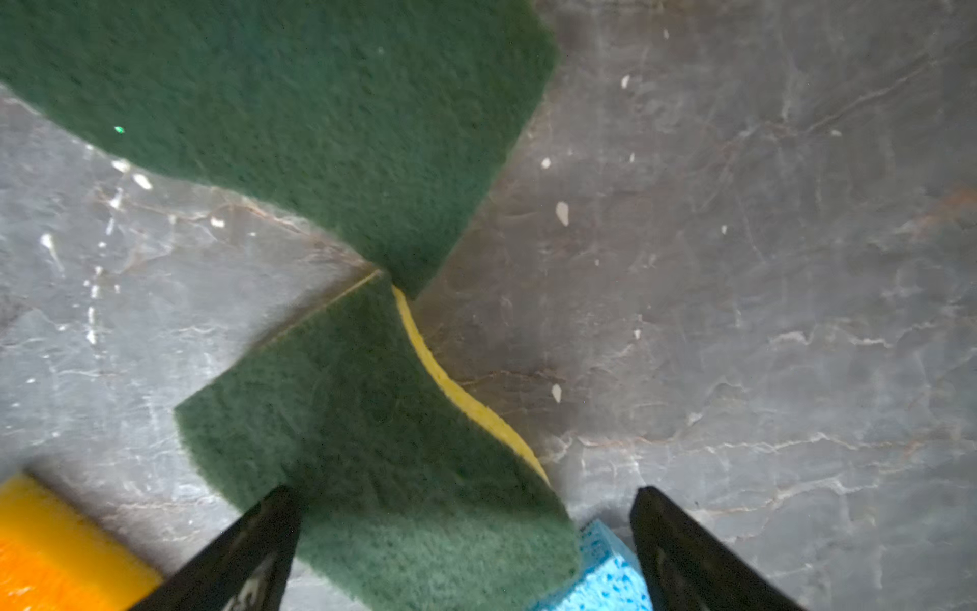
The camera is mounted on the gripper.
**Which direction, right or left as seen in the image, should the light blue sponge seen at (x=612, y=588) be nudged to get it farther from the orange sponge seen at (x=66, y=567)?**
Right.

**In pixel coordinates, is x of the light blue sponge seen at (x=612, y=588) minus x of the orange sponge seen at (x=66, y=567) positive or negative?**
Positive.

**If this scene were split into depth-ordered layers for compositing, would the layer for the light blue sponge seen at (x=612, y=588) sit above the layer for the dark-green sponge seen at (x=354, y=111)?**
No.

